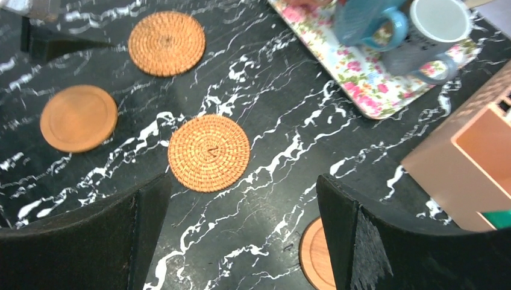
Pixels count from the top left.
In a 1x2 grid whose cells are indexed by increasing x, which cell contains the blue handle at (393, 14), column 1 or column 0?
Column 1.
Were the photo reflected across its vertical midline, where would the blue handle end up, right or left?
Left.
